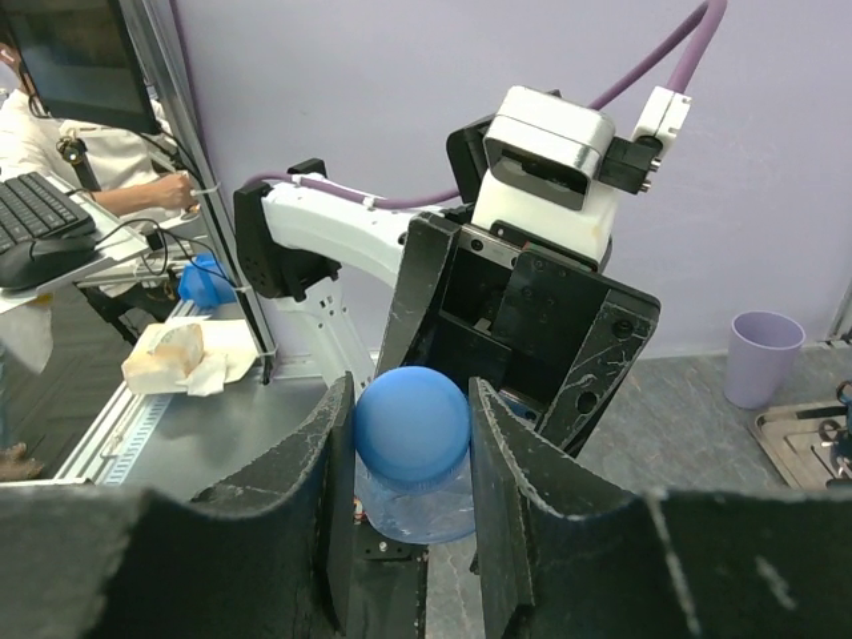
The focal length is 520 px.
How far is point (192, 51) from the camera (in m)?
0.679
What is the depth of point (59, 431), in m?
2.089
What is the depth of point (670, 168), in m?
0.749
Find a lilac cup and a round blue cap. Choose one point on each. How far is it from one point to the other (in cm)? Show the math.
Lilac cup: at (767, 340), depth ≈ 73.5 cm
Round blue cap: at (413, 413), depth ≈ 13.6 cm
Offset across the image ≈ 49.3 cm
Depth offset = 73.5 − 13.6 = 59.9 cm
Total distance = √(offset across the image² + depth offset²) = √(49.3² + 59.9²) = 77.6 cm
